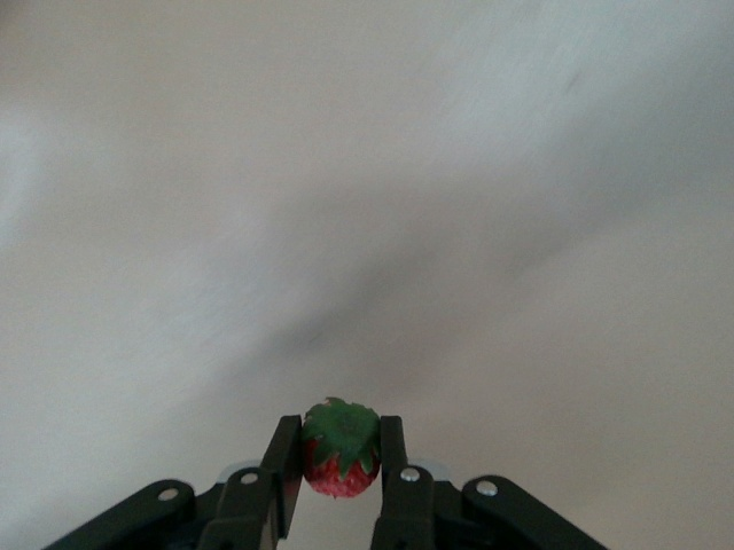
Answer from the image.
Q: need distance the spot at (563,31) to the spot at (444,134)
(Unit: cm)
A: Around 8.2 centimeters.
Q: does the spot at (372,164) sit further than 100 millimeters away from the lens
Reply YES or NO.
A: YES
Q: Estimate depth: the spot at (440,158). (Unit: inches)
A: The camera is 10.5 inches from the spot at (440,158).
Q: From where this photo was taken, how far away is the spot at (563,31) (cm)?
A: Its depth is about 23.9 centimeters.
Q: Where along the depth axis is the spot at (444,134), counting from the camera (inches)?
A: Estimated at 10.4 inches.
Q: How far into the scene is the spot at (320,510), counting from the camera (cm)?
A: It's about 35.4 centimeters away.
